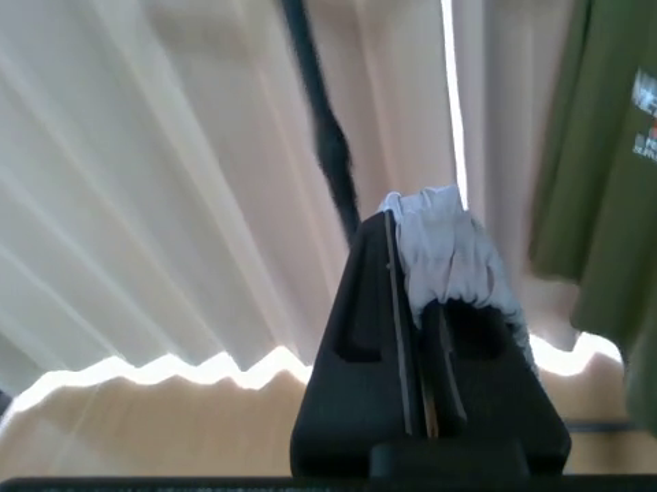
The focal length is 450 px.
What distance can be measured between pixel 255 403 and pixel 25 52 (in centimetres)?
88.6

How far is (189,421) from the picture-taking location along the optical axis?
1.19 metres

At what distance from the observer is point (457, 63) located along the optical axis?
533 millimetres

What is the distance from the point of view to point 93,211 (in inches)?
31.39

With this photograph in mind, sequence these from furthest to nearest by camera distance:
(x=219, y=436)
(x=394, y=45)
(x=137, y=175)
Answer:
1. (x=219, y=436)
2. (x=137, y=175)
3. (x=394, y=45)

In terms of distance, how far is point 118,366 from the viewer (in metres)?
1.22

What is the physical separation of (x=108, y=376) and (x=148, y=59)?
3.191 ft

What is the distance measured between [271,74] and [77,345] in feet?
2.98

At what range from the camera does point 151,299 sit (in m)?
0.96

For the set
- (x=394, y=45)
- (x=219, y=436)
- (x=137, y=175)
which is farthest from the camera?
(x=219, y=436)

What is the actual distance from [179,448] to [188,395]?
0.14m

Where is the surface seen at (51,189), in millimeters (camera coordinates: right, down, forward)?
(-454, -94, 771)

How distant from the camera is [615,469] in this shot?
0.84 metres

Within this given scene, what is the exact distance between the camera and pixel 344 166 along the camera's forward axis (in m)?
0.43

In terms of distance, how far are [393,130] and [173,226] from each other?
1.391ft

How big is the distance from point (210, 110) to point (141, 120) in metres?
0.10

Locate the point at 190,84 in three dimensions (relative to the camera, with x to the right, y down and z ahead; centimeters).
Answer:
(-18.0, -21.5, 60.4)

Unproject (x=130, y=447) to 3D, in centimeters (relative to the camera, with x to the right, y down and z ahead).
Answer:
(-50.3, 51.7, 118.1)

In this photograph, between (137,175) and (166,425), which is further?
(166,425)

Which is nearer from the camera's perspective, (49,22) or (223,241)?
(49,22)

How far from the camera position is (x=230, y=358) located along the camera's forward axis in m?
1.12

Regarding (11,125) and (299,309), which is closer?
(11,125)

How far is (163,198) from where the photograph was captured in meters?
0.75
